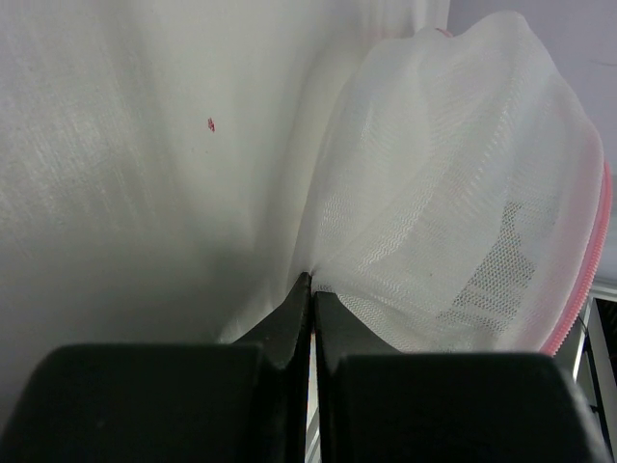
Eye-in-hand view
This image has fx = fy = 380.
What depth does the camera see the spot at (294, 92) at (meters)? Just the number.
0.140
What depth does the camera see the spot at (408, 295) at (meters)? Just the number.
0.135
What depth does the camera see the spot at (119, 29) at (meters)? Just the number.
0.068
